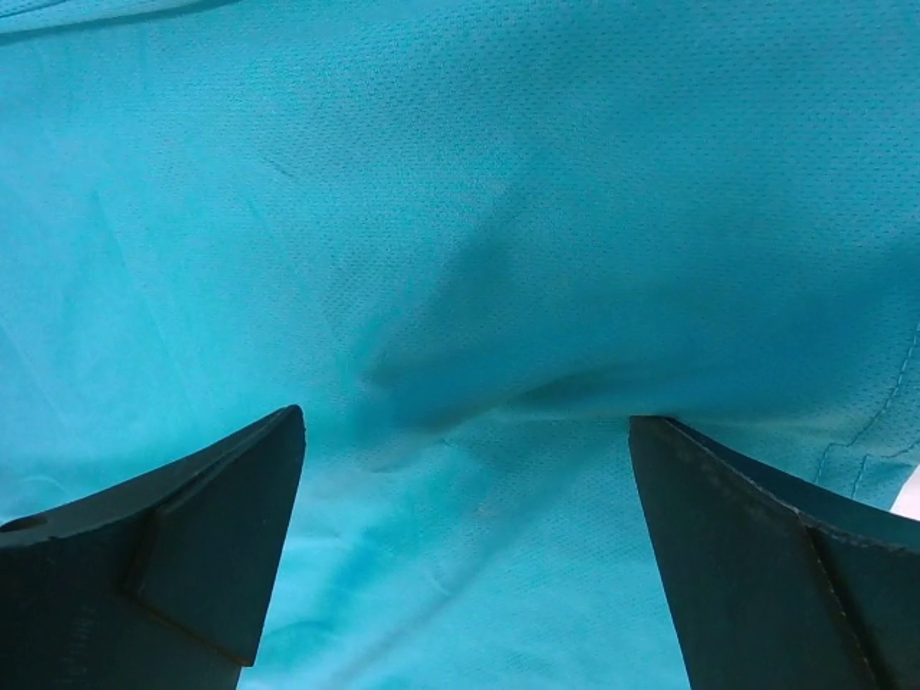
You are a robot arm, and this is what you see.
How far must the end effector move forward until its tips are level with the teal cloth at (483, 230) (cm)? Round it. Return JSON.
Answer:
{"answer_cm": 3}
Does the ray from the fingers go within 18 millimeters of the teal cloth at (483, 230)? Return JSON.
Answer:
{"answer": false}
